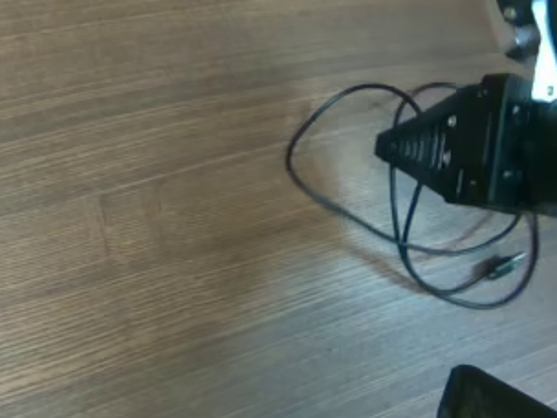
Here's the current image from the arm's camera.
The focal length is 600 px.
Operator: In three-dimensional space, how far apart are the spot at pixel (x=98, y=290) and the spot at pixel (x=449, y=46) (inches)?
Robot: approx 13.7 in
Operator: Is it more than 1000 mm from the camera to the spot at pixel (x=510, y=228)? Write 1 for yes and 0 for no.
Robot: 0
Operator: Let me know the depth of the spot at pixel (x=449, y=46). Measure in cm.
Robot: It's 51.2 cm away.
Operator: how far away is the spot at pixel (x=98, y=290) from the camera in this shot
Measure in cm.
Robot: I'd estimate 34.1 cm.
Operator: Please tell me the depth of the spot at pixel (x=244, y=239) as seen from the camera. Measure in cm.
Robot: The camera is 39.3 cm from the spot at pixel (x=244, y=239).
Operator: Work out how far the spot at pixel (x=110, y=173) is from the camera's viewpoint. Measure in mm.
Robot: It's roughly 358 mm from the lens.
